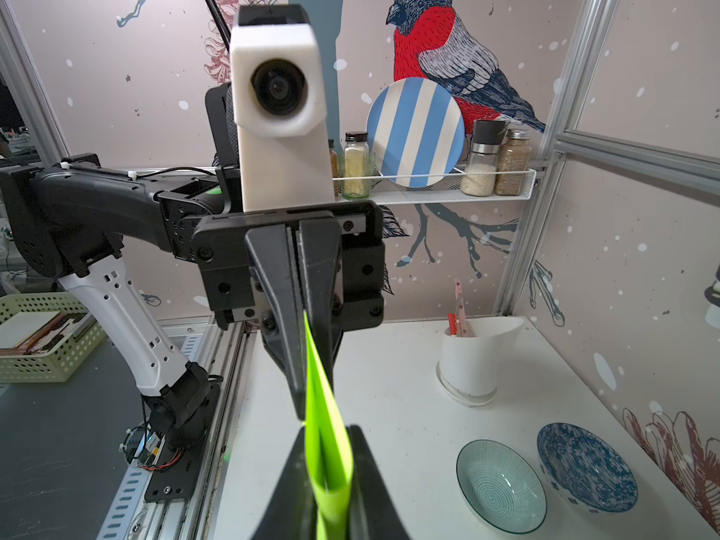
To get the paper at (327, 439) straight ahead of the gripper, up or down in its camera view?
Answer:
The gripper should go up.
